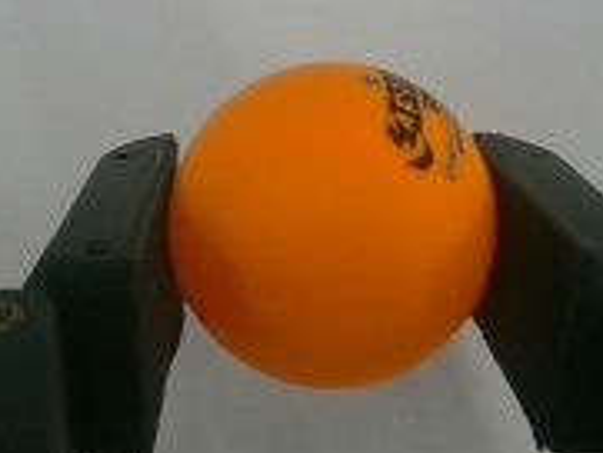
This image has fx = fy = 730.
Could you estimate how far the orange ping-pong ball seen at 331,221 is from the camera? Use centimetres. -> 8.4 cm or so.
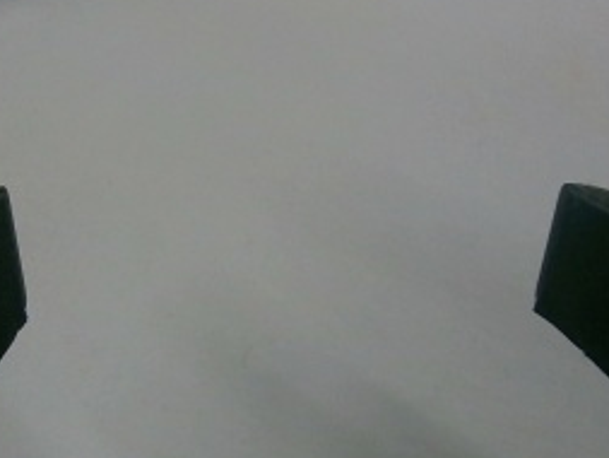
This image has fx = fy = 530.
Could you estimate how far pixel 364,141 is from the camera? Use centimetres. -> 21.5 cm or so.
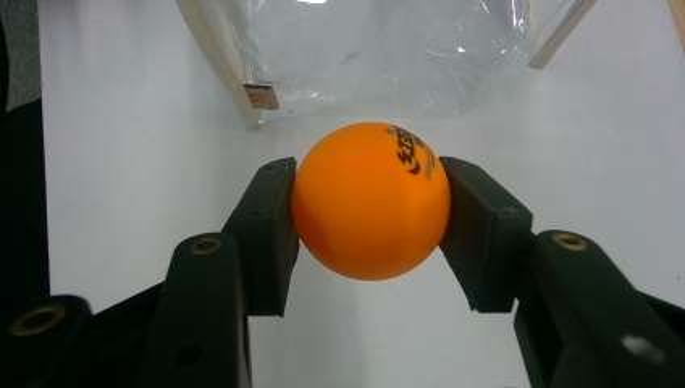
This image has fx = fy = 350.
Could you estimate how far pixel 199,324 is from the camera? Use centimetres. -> 5.3 cm or so.
